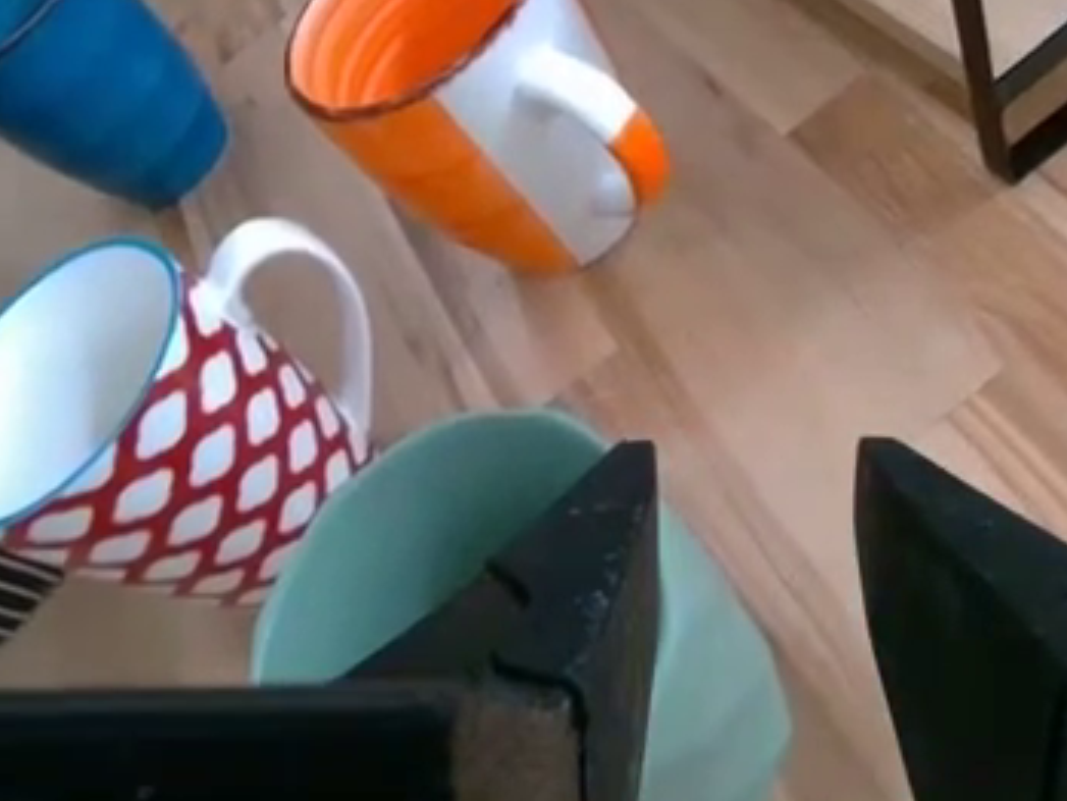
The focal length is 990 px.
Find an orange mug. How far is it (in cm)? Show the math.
Pixel: (450, 74)
Edges: (364, 167), (594, 33)
Apparent size = sqrt((594 - 364)^2 + (167 - 33)^2) = 266 px
Real size ≈ 7.5 cm
Depth = focal length * real size / apparent size = 990 * 7.5 / 266 = 27.9 cm
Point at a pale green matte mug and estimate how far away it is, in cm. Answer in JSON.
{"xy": [444, 502], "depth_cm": 21.6}
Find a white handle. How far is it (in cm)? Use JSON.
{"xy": [267, 236], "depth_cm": 26.8}
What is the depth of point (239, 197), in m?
0.451
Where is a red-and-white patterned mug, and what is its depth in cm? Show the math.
Pixel: (139, 447)
Edges: (116, 578), (182, 270)
Apparent size = sqrt((182 - 116)^2 + (578 - 270)^2) = 315 px
Real size ≈ 8.1 cm
Depth = focal length * real size / apparent size = 990 * 8.1 / 315 = 25.5 cm
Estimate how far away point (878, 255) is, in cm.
30.2
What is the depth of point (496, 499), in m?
0.220
